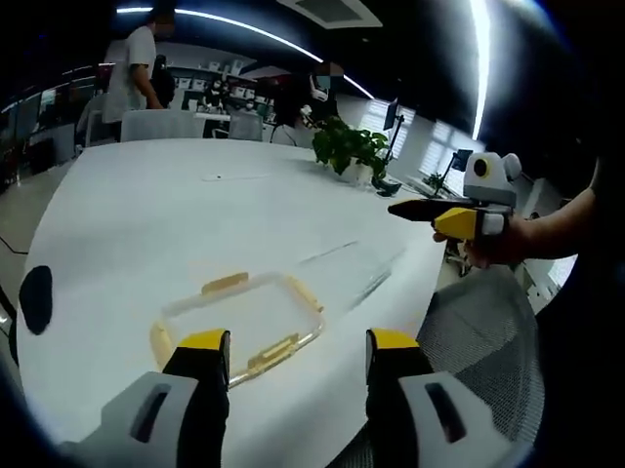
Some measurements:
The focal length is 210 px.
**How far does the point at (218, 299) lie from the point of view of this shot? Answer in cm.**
22.1

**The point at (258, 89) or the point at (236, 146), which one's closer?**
point at (236, 146)

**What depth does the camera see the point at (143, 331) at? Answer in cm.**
14.6

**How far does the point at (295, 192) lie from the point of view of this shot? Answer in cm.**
59.8

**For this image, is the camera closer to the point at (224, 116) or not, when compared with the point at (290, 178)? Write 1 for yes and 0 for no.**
0

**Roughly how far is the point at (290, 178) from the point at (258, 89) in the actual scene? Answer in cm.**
463.1

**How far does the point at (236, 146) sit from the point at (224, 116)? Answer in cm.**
232.8

